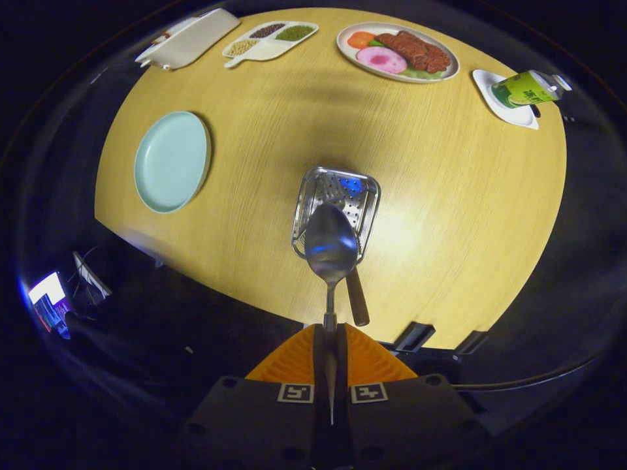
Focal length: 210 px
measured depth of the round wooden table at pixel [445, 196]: 10.1 in.
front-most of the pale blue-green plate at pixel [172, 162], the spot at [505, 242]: The spot at [505, 242].
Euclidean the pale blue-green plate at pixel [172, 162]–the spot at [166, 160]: 0.9 in.
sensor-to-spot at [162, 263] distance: 15.0 in.
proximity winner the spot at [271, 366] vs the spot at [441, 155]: The spot at [271, 366].
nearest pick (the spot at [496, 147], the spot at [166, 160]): The spot at [496, 147].
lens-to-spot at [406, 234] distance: 11.0 in.
